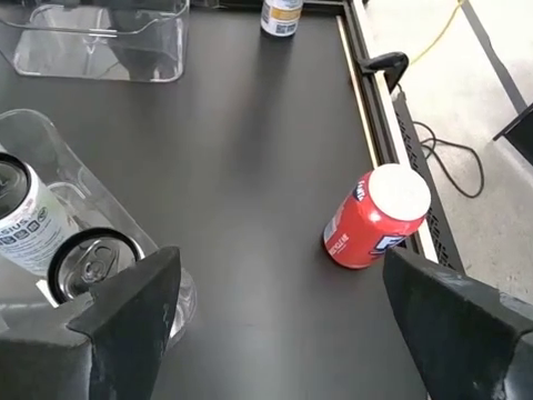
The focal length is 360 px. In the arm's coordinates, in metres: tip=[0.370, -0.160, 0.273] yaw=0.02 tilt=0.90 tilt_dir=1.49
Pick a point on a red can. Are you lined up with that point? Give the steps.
Red can: pixel (374, 217)
Where the gripper would land if it went straight down: (222, 364)
Gap right in the picture ≈ 0.116 m
Gap up in the picture ≈ 0.103 m
Picture right, in the arm's axes = (cos(yaw), sin(yaw)) = (cos(0.02), sin(0.02)) = (1.000, 0.020)
Picture up, in the arm's axes = (-sin(yaw), cos(yaw)) = (-0.020, 1.000)
Move = gap right × picture right + gap up × picture up = 0.116 × (1.000, 0.020) + 0.103 × (-0.020, 1.000) = (0.114, 0.105) m
New position = tip + move = (0.370, -0.160) + (0.114, 0.105) = (0.484, -0.055) m
Length of the move = √(0.114² + 0.105²) = 0.155 m
Lined up (within 0.02 m)? 0.155 ≥ 0.02, so no
